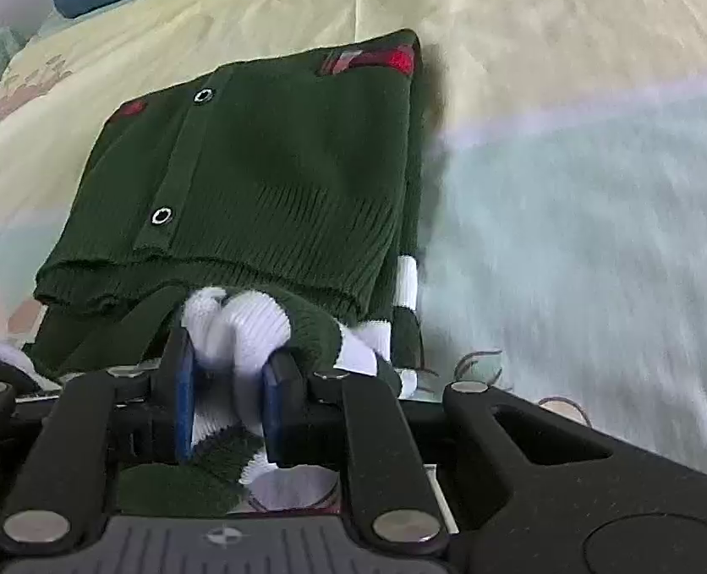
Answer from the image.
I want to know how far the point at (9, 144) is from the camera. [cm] 50.7 cm.
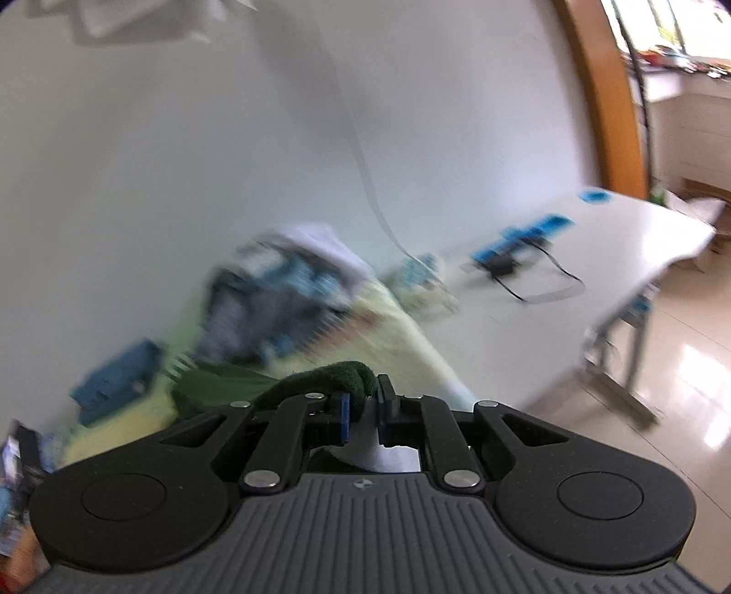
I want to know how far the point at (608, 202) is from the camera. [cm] 81.8 cm.
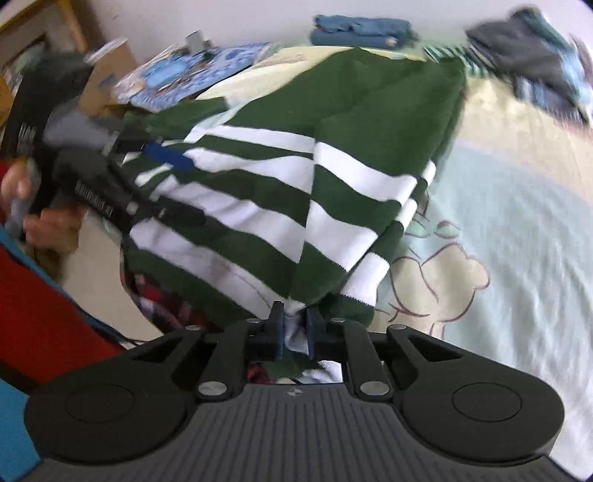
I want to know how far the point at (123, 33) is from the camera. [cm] 116.8 cm.
